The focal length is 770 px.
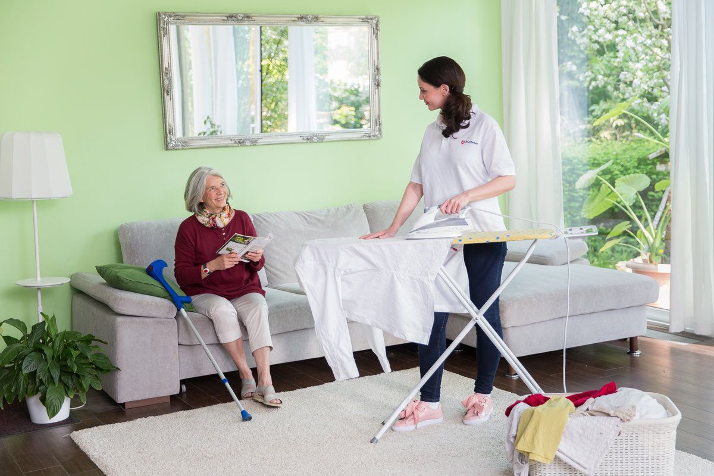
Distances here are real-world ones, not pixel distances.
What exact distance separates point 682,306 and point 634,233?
2.34 feet

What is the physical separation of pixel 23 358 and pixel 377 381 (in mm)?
1535

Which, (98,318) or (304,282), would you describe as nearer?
(304,282)

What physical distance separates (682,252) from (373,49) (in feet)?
7.14

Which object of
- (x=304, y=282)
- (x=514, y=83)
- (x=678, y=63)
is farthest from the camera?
(x=514, y=83)

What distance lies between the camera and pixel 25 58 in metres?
3.81

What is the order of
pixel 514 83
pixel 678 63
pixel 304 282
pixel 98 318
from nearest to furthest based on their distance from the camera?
1. pixel 304 282
2. pixel 98 318
3. pixel 678 63
4. pixel 514 83

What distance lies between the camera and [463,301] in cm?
272

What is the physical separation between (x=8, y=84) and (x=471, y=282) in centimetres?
250

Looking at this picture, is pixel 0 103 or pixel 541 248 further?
pixel 541 248

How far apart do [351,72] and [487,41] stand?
3.67ft

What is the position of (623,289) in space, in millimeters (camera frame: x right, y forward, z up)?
(1355, 3895, -261)

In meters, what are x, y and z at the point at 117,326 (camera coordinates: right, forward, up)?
(-1.02, 3.26, -0.38)

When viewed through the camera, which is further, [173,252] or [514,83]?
[514,83]

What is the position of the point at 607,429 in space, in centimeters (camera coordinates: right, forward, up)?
(75, 229, -57)

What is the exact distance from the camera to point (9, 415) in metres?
3.27

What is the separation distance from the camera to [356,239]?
2.84 m

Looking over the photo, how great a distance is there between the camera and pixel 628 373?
11.9 feet

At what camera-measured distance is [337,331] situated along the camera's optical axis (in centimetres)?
265

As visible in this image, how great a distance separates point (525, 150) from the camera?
17.0 feet

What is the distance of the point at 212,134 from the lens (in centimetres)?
430

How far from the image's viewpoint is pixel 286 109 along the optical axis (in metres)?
4.52

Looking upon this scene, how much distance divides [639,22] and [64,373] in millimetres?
3787
